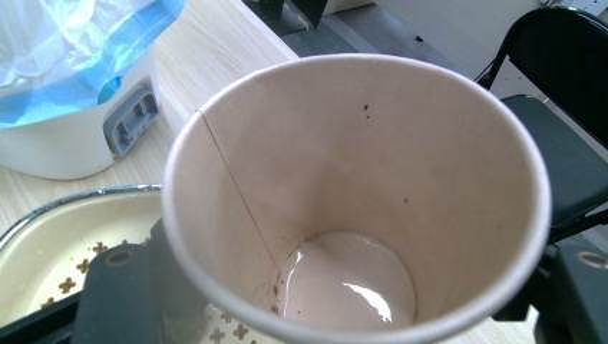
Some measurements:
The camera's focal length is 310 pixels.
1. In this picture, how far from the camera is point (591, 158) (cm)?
about 89.6 cm
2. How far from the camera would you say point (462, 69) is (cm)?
about 141.3 cm
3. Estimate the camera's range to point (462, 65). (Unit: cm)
about 140.4 cm
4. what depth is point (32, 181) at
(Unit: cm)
about 29.3 cm
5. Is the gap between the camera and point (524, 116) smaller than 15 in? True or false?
false
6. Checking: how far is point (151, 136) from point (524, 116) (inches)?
about 41.0 in
